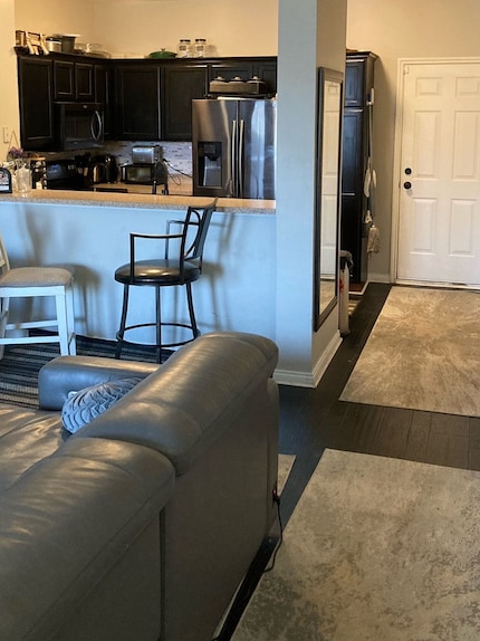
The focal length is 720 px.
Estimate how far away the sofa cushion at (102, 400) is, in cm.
221.3
